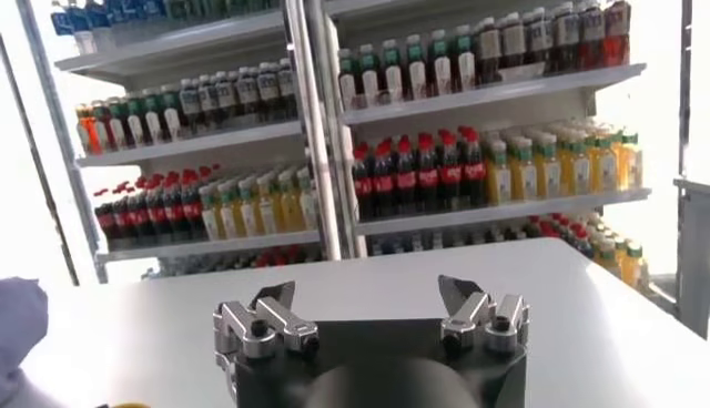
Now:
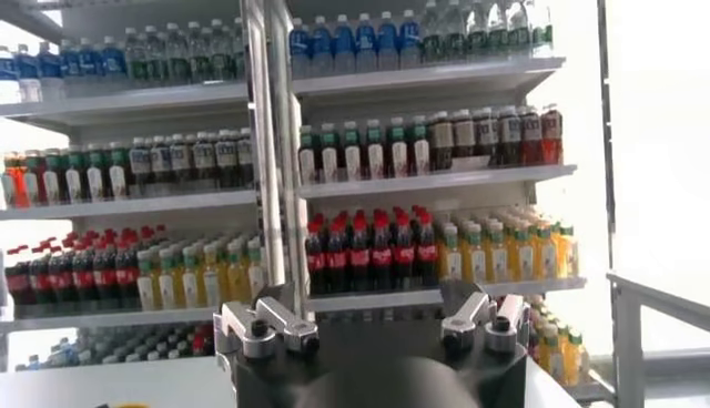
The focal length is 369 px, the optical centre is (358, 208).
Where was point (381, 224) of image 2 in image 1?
[426, 145]
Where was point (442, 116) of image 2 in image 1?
[488, 24]
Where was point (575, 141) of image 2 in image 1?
[646, 39]
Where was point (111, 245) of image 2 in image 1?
[175, 184]
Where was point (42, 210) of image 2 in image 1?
[114, 155]
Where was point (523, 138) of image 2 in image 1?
[581, 38]
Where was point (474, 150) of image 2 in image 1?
[524, 58]
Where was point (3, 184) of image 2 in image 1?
[79, 134]
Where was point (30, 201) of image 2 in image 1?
[102, 148]
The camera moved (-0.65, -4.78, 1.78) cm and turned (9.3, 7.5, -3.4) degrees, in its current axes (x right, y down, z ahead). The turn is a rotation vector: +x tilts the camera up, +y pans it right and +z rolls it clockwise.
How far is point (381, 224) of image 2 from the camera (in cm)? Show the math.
Same point in image 1: (426, 145)
Lens distortion: small
Corrected for the turn = (426, 145) rotated by (-9.3, -7.5, 3.4) degrees = (378, 209)
Shift in y = 209 - 224 = -15 px
Pixels from centre = 209 - 208 = 1 px
Depth = (focal length * move down - pixels from centre * move ahead) / shift = (369 * (-4.78) - 1 * 1.78) / (-15) = (-1763.82 - 1.78) / (-15) = -1765.6 / (-15) = 117.7 cm
